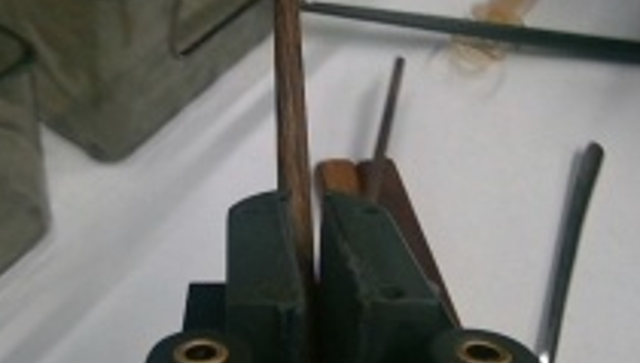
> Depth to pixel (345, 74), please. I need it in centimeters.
Approximately 31.1 cm.
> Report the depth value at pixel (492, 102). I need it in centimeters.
About 32.0 cm from the camera.
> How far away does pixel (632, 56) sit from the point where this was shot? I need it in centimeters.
The camera is 36.1 cm from pixel (632, 56).
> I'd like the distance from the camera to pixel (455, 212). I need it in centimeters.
Looks like 27.0 cm.
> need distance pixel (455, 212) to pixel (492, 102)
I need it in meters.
Roughly 0.075 m in a straight line.
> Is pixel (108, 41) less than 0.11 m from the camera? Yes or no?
No.
